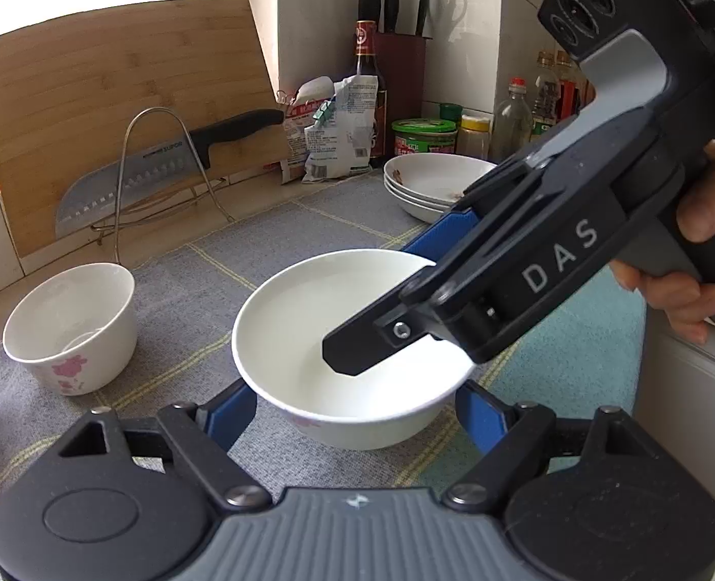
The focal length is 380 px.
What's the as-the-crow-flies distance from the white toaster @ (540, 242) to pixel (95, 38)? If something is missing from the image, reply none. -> none
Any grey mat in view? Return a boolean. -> True
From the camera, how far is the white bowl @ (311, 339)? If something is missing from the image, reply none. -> 18.7 centimetres.
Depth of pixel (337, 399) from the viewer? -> 17.0 centimetres.
